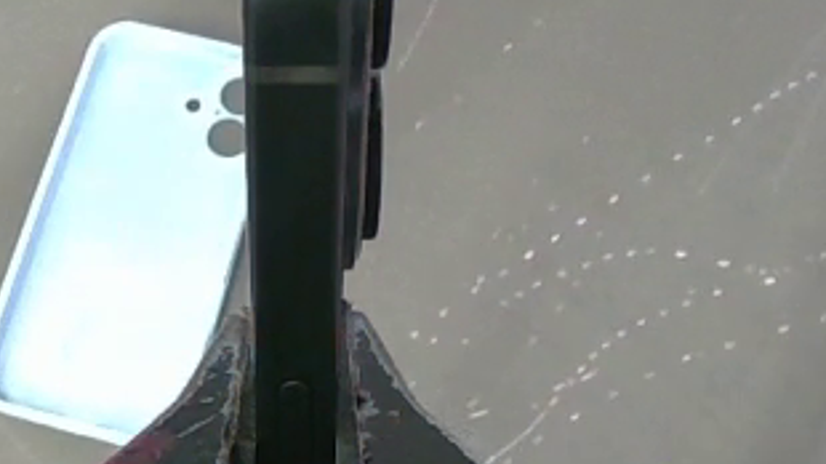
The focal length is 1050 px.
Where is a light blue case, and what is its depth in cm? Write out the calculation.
Location: (107, 310)
Edges: (65, 429), (204, 37)
Apparent span = sqrt((204 - 65)^2 + (429 - 37)^2) = 416 px
True span ≈ 15.5 cm
Depth = focal length * true span / apparent span = 1050 * 15.5 / 416 = 39.1 cm
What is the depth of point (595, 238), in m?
0.385
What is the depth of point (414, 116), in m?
0.400
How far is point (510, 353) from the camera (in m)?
0.372
